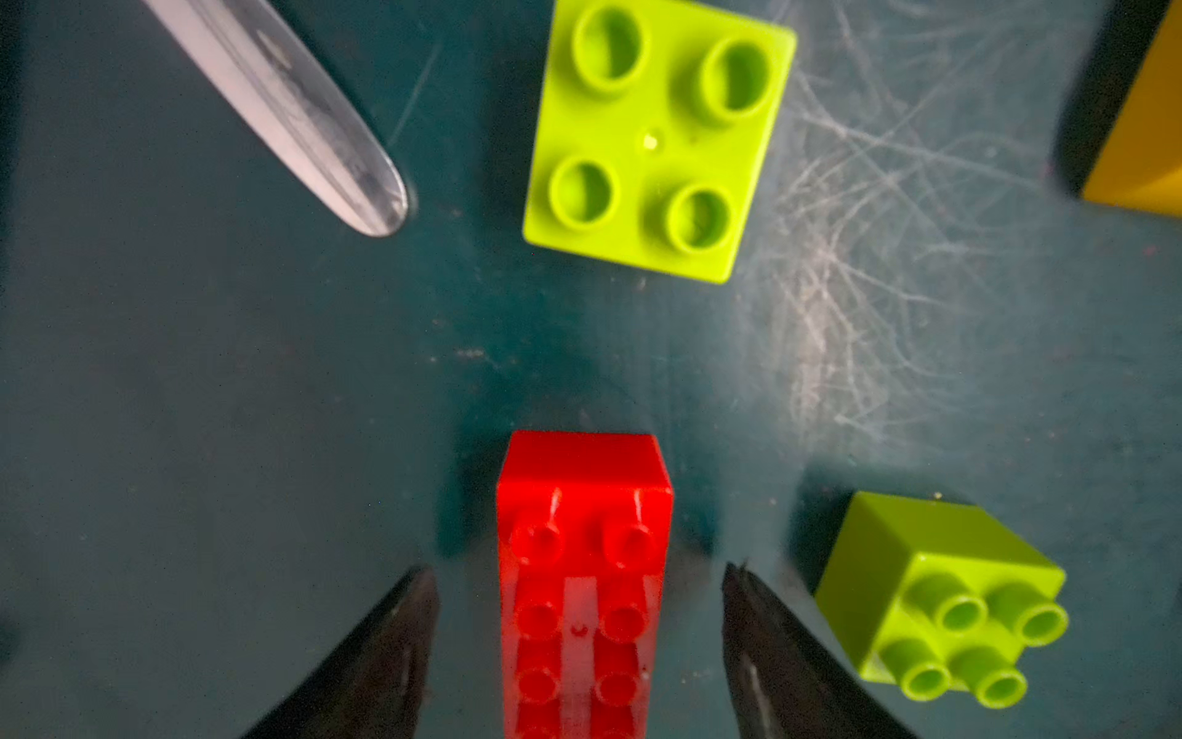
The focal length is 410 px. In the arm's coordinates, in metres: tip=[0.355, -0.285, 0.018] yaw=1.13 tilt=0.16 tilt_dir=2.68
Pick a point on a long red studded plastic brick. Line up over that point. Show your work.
Long red studded plastic brick: pixel (582, 595)
Going straight down, the gripper lands at: (584, 591)
Offset right in the picture ≈ -0.001 m
Offset up in the picture ≈ 0.013 m
Picture right, in the arm's axes = (cos(yaw), sin(yaw)) = (cos(1.13), sin(1.13)) = (0.427, 0.904)
Picture up, in the arm's axes = (-sin(yaw), cos(yaw)) = (-0.904, 0.427)
Move = offset right × picture right + offset up × picture up = -0.001 × (0.427, 0.904) + 0.013 × (-0.904, 0.427) = (-0.012, 0.005) m
New position = tip + move = (0.355, -0.285) + (-0.012, 0.005) = (0.343, -0.280) m
Length of the move = √((-0.012)² + 0.005²) = 0.013 m
Lined up before moving (within 0.02 m)? 0.013 < 0.02, so yes
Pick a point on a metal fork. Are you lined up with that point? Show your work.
Metal fork: pixel (282, 108)
Going straight down, the gripper lands at: (584, 591)
Offset right in the picture ≈ -0.052 m
Offset up in the picture ≈ 0.093 m
Picture right, in the arm's axes = (cos(yaw), sin(yaw)) = (cos(1.13), sin(1.13)) = (0.427, 0.904)
Picture up, in the arm's axes = (-sin(yaw), cos(yaw)) = (-0.904, 0.427)
Move = offset right × picture right + offset up × picture up = -0.052 × (0.427, 0.904) + 0.093 × (-0.904, 0.427) = (-0.106, -0.007) m
New position = tip + move = (0.355, -0.285) + (-0.106, -0.007) = (0.249, -0.292) m
Length of the move = √((-0.106)² + (-0.007)²) = 0.106 m
Lined up (within 0.02 m)? 0.106 ≥ 0.02, so no
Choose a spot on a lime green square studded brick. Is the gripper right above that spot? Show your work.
Lime green square studded brick: pixel (659, 137)
Going straight down, the gripper lands at: (584, 591)
Offset right in the picture ≈ 0.011 m
Offset up in the picture ≈ 0.087 m
Picture right, in the arm's axes = (cos(yaw), sin(yaw)) = (cos(1.13), sin(1.13)) = (0.427, 0.904)
Picture up, in the arm's axes = (-sin(yaw), cos(yaw)) = (-0.904, 0.427)
Move = offset right × picture right + offset up × picture up = 0.011 × (0.427, 0.904) + 0.087 × (-0.904, 0.427) = (-0.074, 0.047) m
New position = tip + move = (0.355, -0.285) + (-0.074, 0.047) = (0.281, -0.238) m
Length of the move = √((-0.074)² + 0.047²) = 0.088 m
Lined up (within 0.02 m)? 0.088 ≥ 0.02, so no
